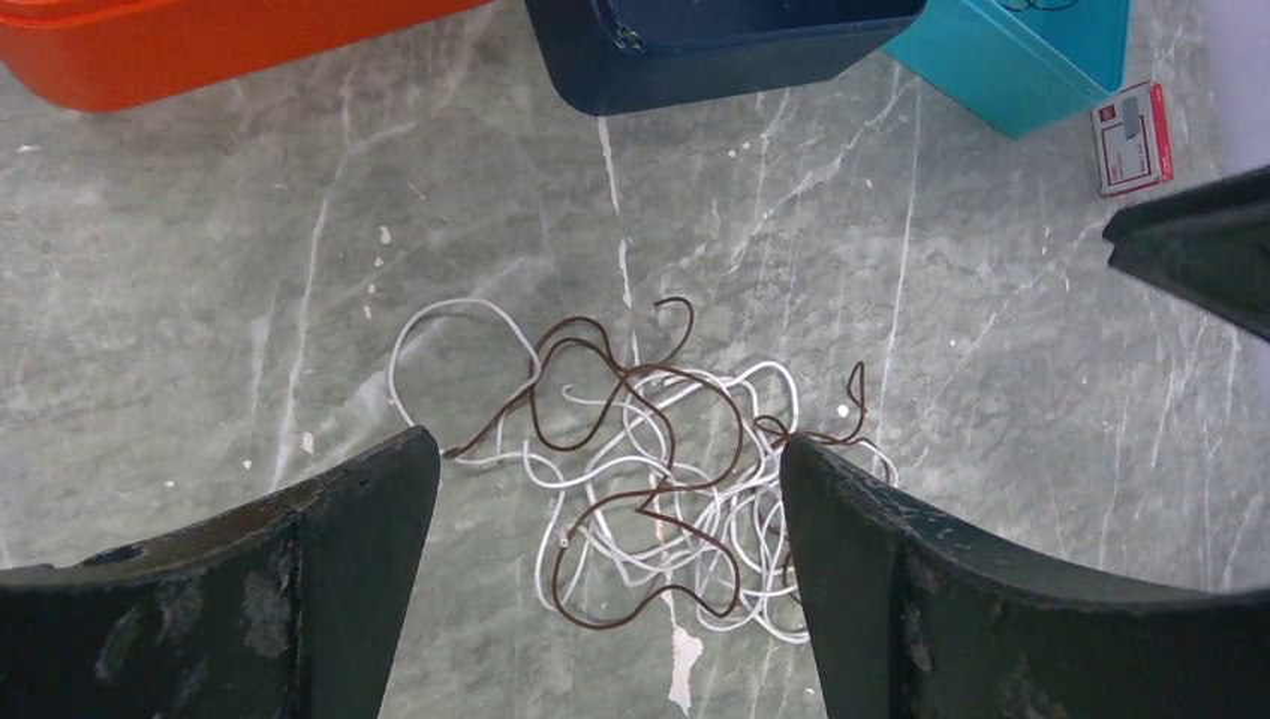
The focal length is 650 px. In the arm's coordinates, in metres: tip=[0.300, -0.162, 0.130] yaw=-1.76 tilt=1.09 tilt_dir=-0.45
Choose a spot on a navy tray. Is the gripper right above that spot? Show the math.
Navy tray: at (637, 53)
Where the gripper would land: (482, 444)
Gap right in the image ≈ 0.038 m
Gap up in the image ≈ 0.148 m
Image right, in the arm's axes = (cos(yaw), sin(yaw)) = (cos(-1.76), sin(-1.76)) = (-0.188, -0.982)
Image up, in the arm's axes = (-sin(yaw), cos(yaw)) = (0.982, -0.188)
Move = gap right · image right + gap up · image up = 0.038 · (-0.188, -0.982) + 0.148 · (0.982, -0.188) = (0.138, -0.065) m
Target = tip + move = (0.300, -0.162) + (0.138, -0.065) = (0.438, -0.227) m
Length of the move = √(0.138² + (-0.065)²) = 0.153 m
Lined up (within 0.02 m)? 0.153 ≥ 0.02, so no
